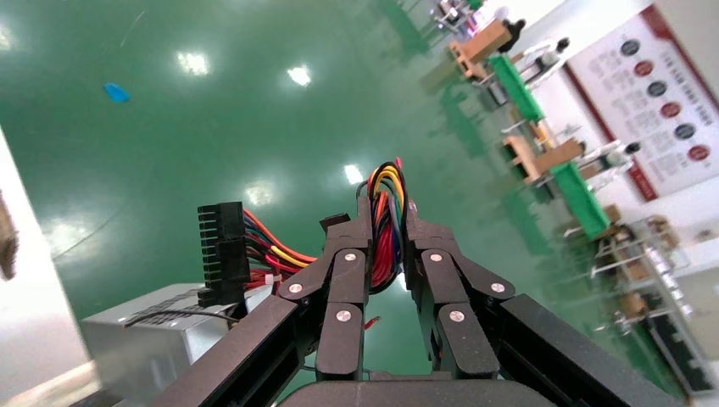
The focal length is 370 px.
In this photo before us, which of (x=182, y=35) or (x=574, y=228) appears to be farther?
(x=574, y=228)

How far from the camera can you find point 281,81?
221.4 cm

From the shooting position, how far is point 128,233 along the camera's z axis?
4.067 ft

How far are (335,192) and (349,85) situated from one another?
1.086m

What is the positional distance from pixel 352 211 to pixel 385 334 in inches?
27.95

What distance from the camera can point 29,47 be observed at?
4.163 ft

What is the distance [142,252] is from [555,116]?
6938mm

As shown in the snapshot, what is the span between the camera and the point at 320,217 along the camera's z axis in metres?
1.957

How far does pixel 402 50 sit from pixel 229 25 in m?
2.400

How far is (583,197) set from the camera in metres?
5.301

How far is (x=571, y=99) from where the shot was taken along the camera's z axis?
6331mm

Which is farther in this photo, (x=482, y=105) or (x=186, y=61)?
(x=482, y=105)

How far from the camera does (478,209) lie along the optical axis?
3704mm

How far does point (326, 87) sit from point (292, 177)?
92.0 centimetres

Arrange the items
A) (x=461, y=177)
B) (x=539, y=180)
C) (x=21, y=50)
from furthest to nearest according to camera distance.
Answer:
(x=539, y=180) > (x=461, y=177) > (x=21, y=50)

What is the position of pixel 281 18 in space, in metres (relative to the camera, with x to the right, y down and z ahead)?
(-0.554, -1.297, 2.520)

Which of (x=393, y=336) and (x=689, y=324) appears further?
(x=689, y=324)

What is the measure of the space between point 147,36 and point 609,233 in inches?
280.30

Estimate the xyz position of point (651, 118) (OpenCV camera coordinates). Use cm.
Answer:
(468.0, -144.1, 591.5)

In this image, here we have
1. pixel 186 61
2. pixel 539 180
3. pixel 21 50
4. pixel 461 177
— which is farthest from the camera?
pixel 539 180

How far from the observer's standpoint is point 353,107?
272.1 centimetres

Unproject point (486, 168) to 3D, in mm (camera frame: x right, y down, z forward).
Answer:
(1501, -473, 4462)

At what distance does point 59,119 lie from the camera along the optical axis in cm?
123.6
